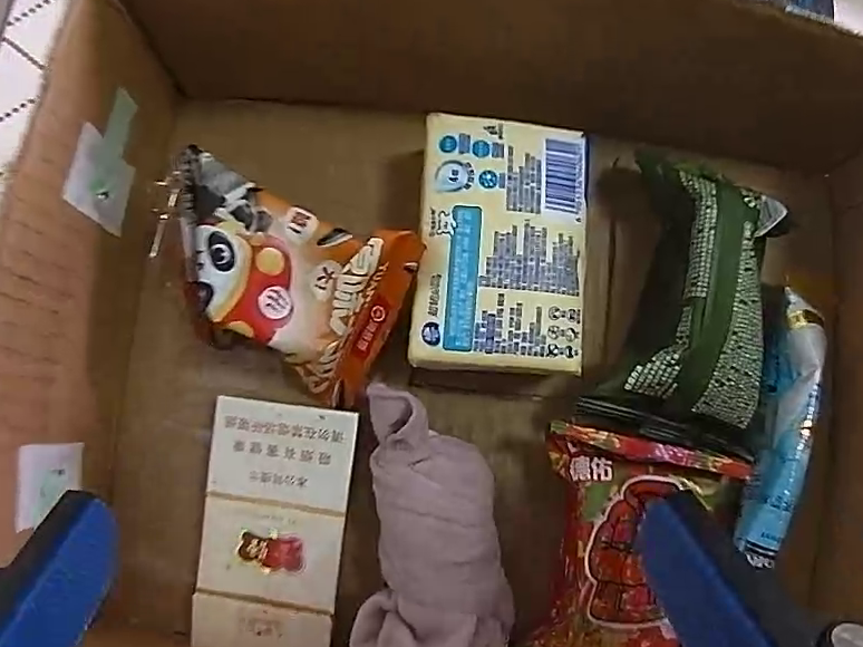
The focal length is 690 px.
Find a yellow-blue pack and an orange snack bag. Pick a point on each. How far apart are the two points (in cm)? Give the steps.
Yellow-blue pack: pixel (505, 245), depth ≈ 23.6 cm
Orange snack bag: pixel (282, 290), depth ≈ 23.2 cm
Difference across the image ≈ 7.9 cm
Depth difference = 23.6 − 23.2 = 0.4 cm
Total distance = √(difference across the image² + depth difference²) = √(7.9² + 0.4²) = 7.9 cm
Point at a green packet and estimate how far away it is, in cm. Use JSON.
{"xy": [695, 301], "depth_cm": 22.9}
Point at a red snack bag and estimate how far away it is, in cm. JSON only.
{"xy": [622, 569], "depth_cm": 22.7}
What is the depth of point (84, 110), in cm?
21.6
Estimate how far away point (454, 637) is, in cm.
20.5
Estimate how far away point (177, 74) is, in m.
0.275
